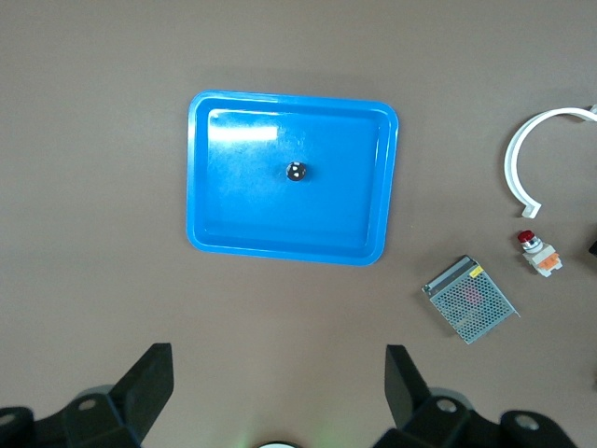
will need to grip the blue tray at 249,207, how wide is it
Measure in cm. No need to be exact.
About 33 centimetres, judging by the image.
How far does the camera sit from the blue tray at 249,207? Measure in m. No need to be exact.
Around 0.63 metres.
